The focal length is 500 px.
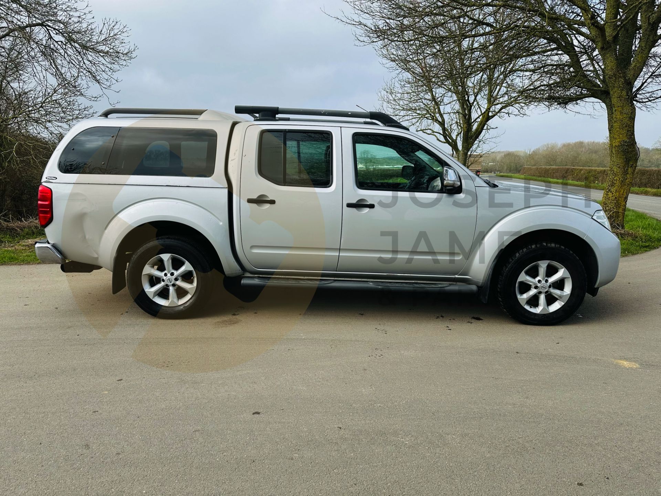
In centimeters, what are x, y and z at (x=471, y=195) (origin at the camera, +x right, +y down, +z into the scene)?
(138, -52, 486)

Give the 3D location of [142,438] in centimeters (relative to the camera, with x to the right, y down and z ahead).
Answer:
(-107, 108, 282)

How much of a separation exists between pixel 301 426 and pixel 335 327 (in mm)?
1901

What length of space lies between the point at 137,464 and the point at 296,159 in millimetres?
3164

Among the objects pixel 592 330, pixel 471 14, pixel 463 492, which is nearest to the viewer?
pixel 463 492

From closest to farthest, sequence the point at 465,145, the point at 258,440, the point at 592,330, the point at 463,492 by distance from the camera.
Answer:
the point at 463,492, the point at 258,440, the point at 592,330, the point at 465,145

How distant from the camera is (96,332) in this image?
4637 mm

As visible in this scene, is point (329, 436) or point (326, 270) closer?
point (329, 436)

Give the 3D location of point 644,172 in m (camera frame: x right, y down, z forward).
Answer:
(22.54, -5.40, 35.56)

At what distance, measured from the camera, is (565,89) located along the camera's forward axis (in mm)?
11883

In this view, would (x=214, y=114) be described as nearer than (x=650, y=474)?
No

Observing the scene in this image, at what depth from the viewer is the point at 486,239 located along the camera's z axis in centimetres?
486

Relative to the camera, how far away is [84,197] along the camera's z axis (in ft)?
16.0

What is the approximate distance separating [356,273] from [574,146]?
1958 inches

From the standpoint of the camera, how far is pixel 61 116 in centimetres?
1182

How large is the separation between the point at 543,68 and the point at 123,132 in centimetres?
990

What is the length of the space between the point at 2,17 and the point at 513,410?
1593 cm

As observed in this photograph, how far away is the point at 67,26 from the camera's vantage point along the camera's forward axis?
14.0 meters

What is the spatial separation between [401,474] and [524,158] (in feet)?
176

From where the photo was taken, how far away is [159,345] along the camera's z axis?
14.1 feet

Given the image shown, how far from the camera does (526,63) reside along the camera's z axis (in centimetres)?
1120

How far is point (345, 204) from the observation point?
484 centimetres
